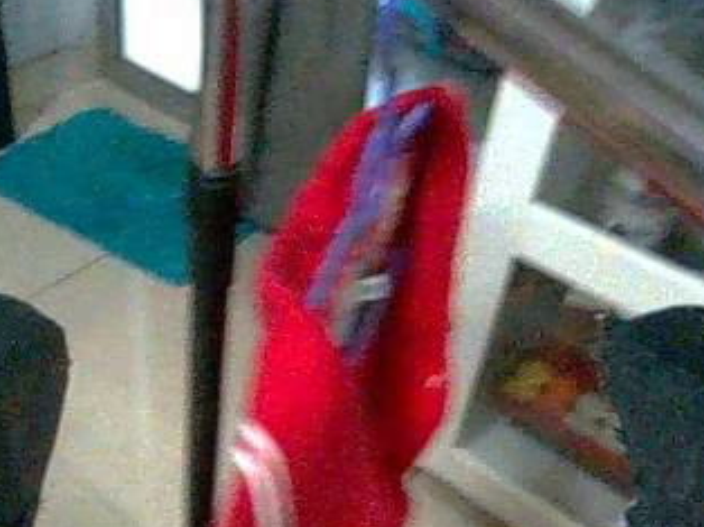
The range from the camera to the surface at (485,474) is 108.8cm.
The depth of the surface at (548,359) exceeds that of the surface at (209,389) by 61.7cm.
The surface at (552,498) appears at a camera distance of 106.7cm.
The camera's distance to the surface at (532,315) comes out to 97.0cm.
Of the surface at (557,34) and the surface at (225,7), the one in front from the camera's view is the surface at (557,34).
